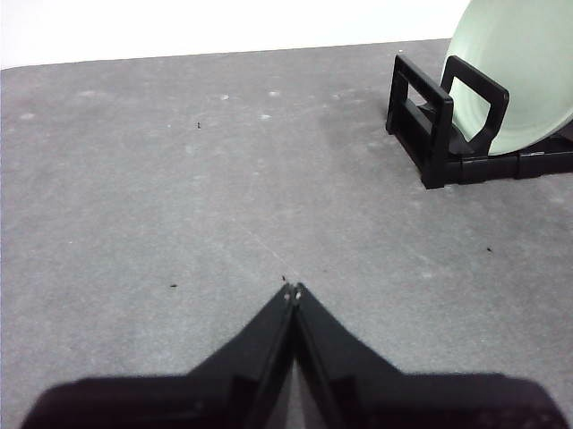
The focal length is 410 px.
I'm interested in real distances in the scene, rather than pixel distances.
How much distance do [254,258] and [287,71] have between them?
15.46 inches

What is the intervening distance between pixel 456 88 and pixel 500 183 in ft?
0.368

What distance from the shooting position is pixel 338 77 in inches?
22.25

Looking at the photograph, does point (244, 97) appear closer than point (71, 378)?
No

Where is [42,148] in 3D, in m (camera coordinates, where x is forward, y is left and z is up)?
(0.414, 0.254, 0.067)

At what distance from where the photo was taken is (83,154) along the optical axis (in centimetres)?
40.4

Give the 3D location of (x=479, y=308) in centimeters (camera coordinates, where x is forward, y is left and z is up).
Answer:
(24.1, -11.0, -5.6)

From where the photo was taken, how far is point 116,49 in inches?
25.59

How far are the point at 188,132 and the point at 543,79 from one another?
0.336 meters

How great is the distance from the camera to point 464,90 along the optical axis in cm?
39.9

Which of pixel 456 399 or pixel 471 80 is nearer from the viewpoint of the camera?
pixel 456 399

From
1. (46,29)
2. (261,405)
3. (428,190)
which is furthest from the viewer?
(46,29)

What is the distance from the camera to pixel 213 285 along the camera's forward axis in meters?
0.262

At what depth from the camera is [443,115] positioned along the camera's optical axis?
0.310 metres

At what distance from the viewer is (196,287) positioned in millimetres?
261

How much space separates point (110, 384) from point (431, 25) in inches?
30.67

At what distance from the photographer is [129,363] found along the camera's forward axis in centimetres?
21.9
